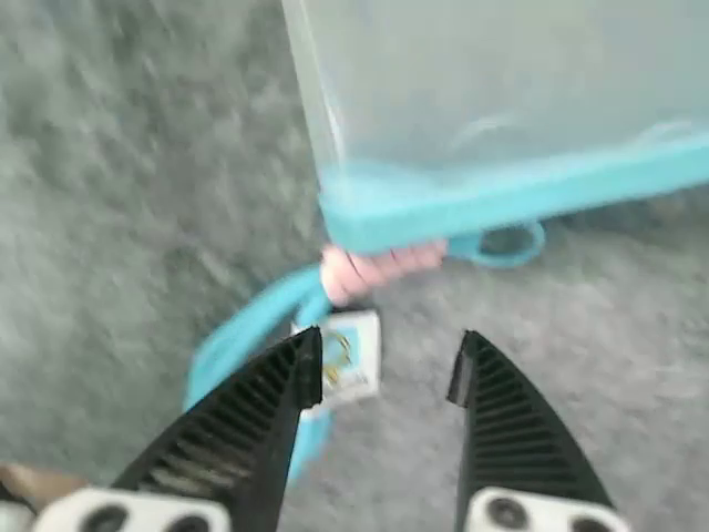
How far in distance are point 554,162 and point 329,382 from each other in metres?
0.097

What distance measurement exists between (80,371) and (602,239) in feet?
0.555

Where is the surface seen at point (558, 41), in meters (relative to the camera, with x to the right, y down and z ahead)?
(0.048, -0.055, 0.123)

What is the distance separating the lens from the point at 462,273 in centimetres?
14.9

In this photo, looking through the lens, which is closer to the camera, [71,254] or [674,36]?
[674,36]

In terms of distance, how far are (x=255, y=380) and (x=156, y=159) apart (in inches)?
2.72

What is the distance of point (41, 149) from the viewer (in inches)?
5.37

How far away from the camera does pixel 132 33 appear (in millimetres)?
125

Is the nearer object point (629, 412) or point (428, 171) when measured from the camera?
point (428, 171)

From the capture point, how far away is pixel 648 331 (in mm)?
155

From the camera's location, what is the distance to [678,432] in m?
0.171

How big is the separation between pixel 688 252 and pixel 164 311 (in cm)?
15.7

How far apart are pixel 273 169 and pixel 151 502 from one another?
89mm

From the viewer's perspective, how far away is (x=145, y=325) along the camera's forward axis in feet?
0.520

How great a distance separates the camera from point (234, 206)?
142 millimetres

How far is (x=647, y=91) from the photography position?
0.417 feet

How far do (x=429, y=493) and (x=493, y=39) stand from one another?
15.3cm

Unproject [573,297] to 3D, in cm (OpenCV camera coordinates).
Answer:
(6.3, 0.9, 15.1)

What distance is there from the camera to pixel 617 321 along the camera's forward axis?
0.506ft

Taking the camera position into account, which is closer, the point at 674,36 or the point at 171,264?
the point at 674,36

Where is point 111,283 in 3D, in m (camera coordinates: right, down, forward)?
(-0.077, 0.005, 0.153)
